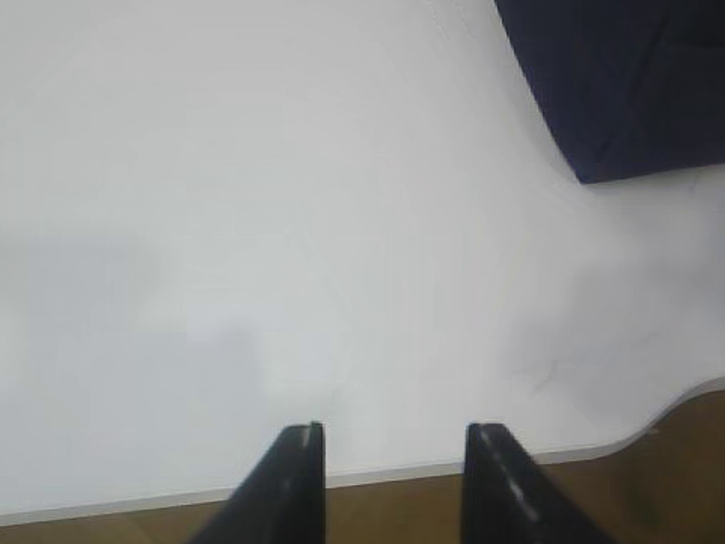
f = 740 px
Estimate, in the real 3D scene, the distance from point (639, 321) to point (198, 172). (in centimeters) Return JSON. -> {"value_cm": 24.1}
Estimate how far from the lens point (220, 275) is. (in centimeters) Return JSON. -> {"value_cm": 37.4}
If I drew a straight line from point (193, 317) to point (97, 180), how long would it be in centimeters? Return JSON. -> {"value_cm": 10.9}
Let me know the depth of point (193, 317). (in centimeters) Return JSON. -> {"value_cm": 36.4}
